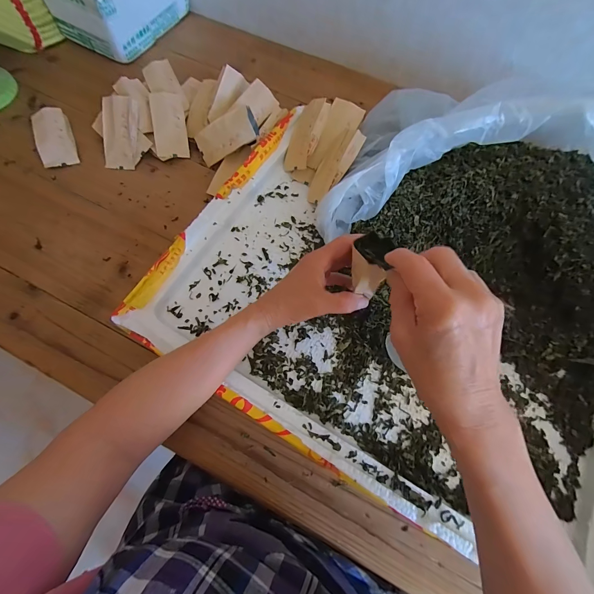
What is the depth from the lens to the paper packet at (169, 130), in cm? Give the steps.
Edge pixels: (164, 91), (171, 159)
Actual size across the view ≈ 11.6 cm
Size in the image = √((171 - 164)² + (159 - 91)²) = 68 px
Focal length ≈ 290 px
Depth = focal length · actual size / size in the image = 290 · 11.6 / 68 = 49.5 cm
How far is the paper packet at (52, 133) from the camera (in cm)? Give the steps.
Edge pixels: (46, 107), (61, 167)
Actual size across the view ≈ 10.6 cm
Size in the image = √((61 - 46)² + (167 - 107)²) = 62 px
Depth = focal length · actual size / size in the image = 290 · 10.6 / 62 = 49.6 cm
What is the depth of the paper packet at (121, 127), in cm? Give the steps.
Edge pixels: (118, 95), (122, 169)
Actual size across the view ≈ 12.4 cm
Size in the image = √((122 - 118)² + (169 - 95)²) = 74 px
Depth = focal length · actual size / size in the image = 290 · 12.4 / 74 = 48.6 cm
